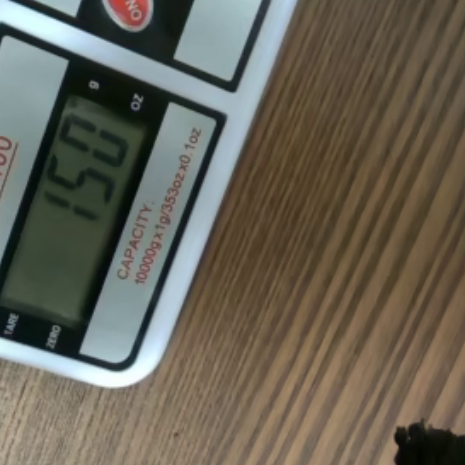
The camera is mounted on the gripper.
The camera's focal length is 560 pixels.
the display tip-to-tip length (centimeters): 5
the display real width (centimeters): 2
